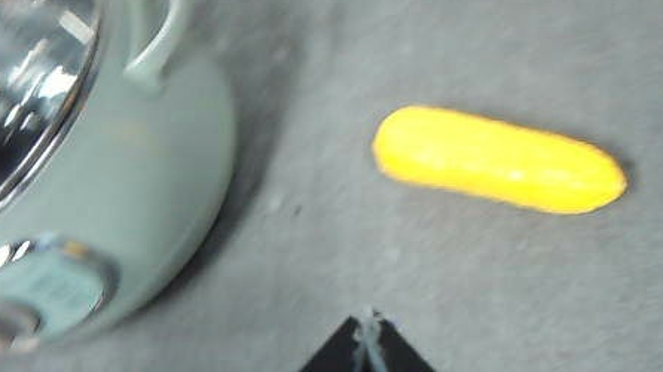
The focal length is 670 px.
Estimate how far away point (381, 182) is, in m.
0.405
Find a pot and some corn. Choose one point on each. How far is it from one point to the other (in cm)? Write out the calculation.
Pot: pixel (122, 206), depth ≈ 36.3 cm
Corn: pixel (498, 161), depth ≈ 33.7 cm
Offset in the image plane ≈ 20.0 cm
Depth offset = 36.3 - 33.7 = 2.6 cm
Distance = √(offset in the image plane² + depth offset²) = √(20.0² + 2.6²) = 20.2 cm
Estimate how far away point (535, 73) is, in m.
0.390
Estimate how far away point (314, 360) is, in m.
0.107
